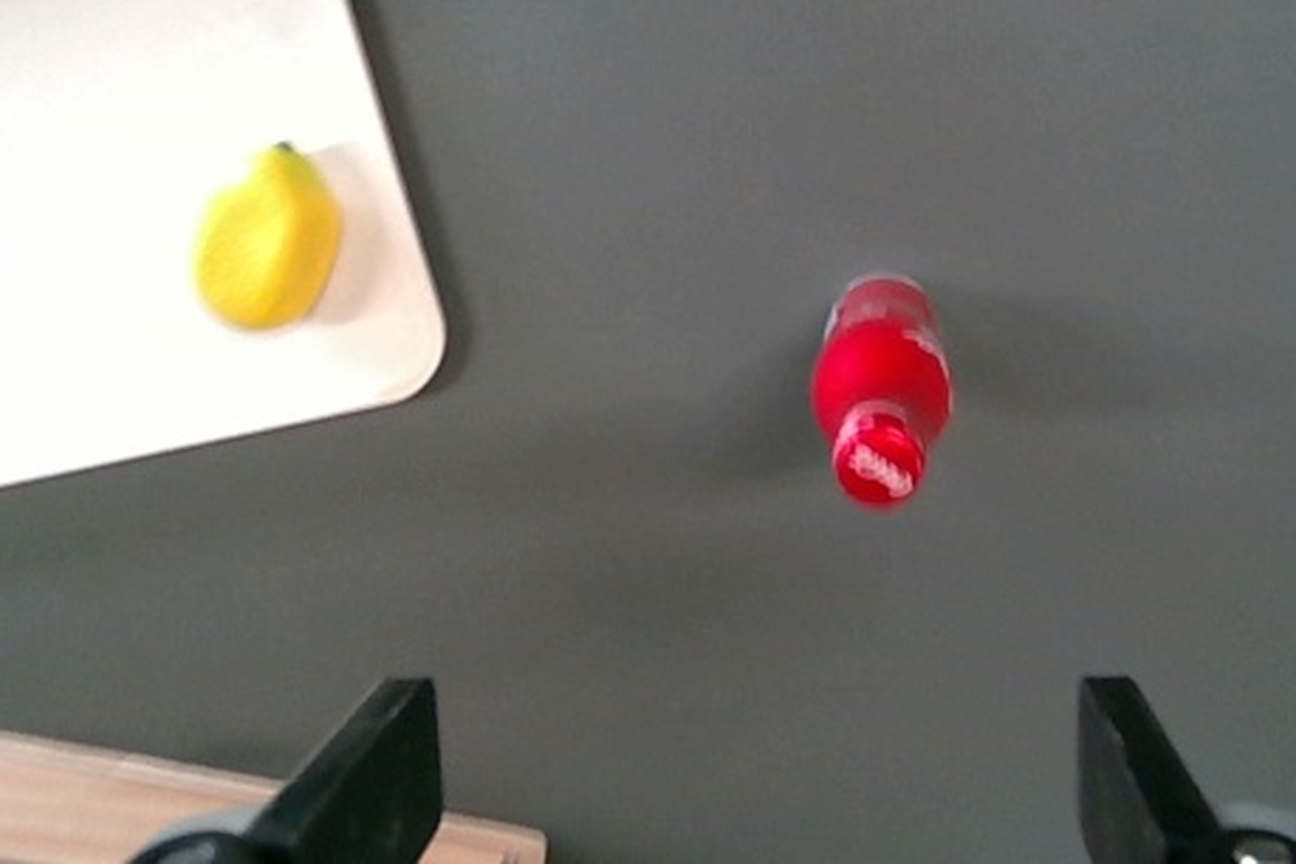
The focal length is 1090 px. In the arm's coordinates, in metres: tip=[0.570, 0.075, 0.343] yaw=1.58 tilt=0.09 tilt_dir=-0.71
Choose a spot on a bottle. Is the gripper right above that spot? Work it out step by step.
Bottle: at (879, 371)
Where the gripper would land: (834, 320)
Offset right in the image: about 0.018 m
Offset up in the image: about -0.006 m
Image right, in the arm's axes = (cos(yaw), sin(yaw)) = (cos(1.58), sin(1.58)) = (-0.009, 1.000)
Image up, in the arm's axes = (-sin(yaw), cos(yaw)) = (-1.000, -0.009)
Move = offset right * image right + offset up * image up = 0.018 * (-0.009, 1.000) + (-0.006) * (-1.000, -0.009) = (0.006, 0.018) m
Target = tip + move = (0.570, 0.075) + (0.006, 0.018) = (0.576, 0.093) m
Distance to move = sqrt(0.006^2 + 0.018^2) = 0.019 m
Lined up (within 0.02 m)? 0.019 < 0.02, so yes
